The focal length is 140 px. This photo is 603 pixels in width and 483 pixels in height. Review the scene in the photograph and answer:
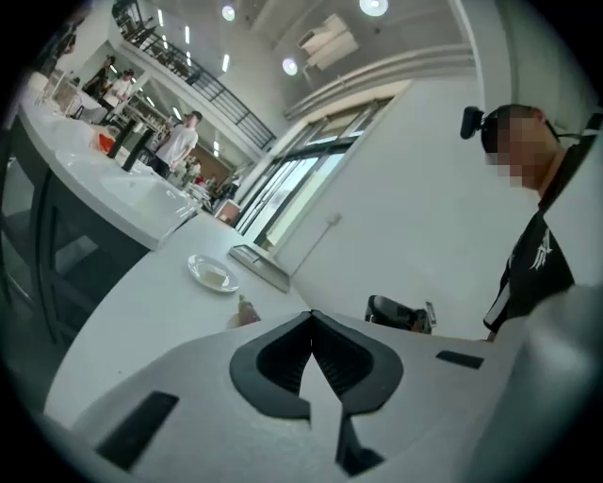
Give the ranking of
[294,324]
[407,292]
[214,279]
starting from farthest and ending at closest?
[407,292] > [214,279] > [294,324]

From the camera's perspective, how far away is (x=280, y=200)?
2.479 m

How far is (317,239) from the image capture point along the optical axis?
3.311 feet

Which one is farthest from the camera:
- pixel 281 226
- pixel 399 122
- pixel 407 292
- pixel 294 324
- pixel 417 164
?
pixel 281 226

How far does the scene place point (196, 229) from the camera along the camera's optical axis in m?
0.536

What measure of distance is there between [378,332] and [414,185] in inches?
41.25

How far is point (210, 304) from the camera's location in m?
0.259

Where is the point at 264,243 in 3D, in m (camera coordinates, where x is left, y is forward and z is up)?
(0.605, 2.103, -0.043)

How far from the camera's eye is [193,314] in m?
0.203

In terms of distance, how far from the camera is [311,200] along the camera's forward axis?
123.1 cm

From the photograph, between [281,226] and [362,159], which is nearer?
[362,159]

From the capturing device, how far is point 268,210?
2561 mm

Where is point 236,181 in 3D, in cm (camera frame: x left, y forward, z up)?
(189.5, 362.3, 167.5)

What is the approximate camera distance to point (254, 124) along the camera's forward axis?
3.840 meters

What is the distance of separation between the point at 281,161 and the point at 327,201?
2973 mm

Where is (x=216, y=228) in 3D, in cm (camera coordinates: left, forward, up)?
(51.6, 75.5, 7.2)

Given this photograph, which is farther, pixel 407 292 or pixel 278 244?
pixel 278 244

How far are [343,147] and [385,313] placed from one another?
2543 millimetres

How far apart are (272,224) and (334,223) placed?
135.5 centimetres

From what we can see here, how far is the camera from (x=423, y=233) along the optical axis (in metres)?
0.626

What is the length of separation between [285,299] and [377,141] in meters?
1.533

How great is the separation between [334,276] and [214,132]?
5779 millimetres

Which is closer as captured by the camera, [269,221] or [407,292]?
[407,292]
